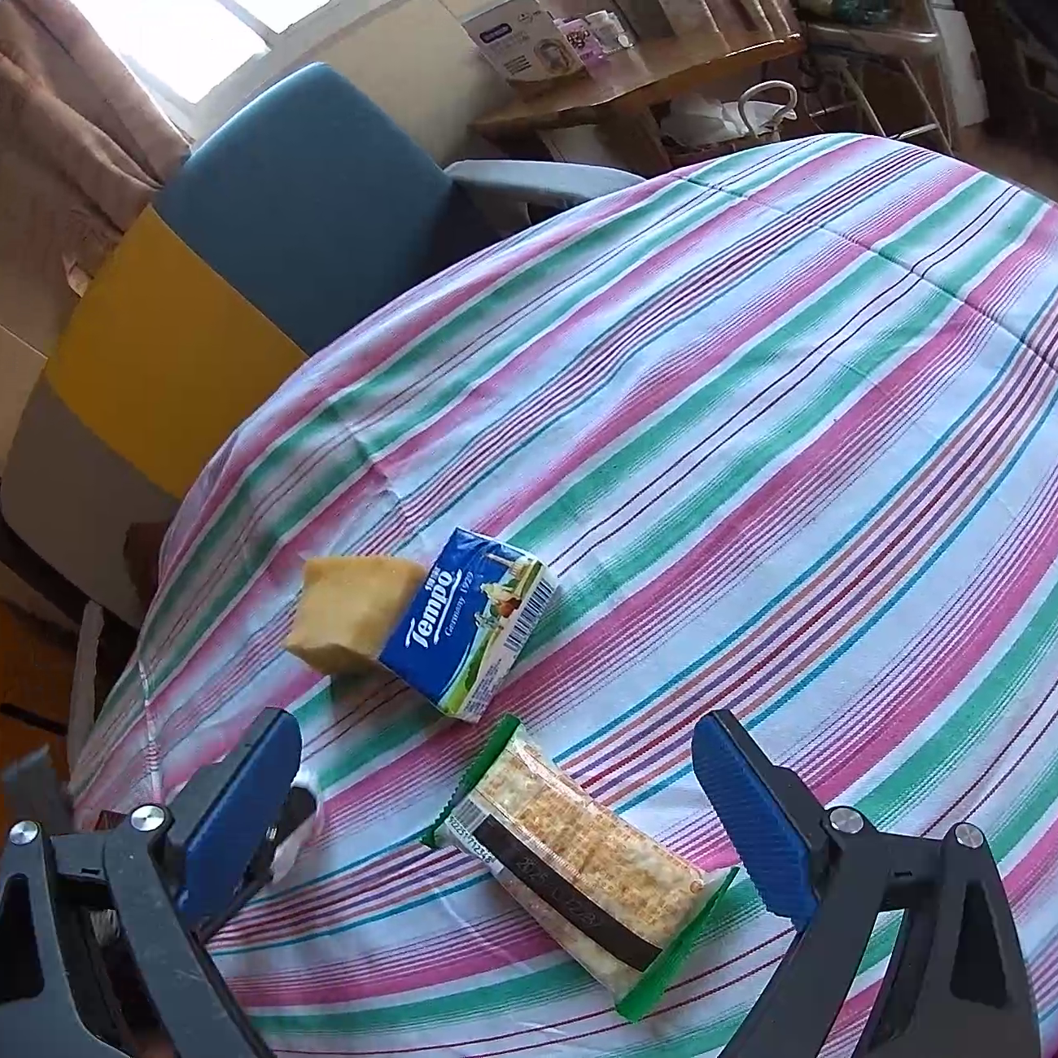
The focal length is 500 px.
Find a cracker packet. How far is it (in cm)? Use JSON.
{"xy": [581, 863], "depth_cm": 13.8}
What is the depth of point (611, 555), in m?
0.212
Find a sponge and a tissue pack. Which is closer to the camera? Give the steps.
Sponge: pixel (349, 611), depth ≈ 24.1 cm
Tissue pack: pixel (471, 623), depth ≈ 20.4 cm
Compare the depths: 20.4 < 24.1
Answer: tissue pack
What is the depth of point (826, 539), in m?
0.161
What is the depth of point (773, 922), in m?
0.115
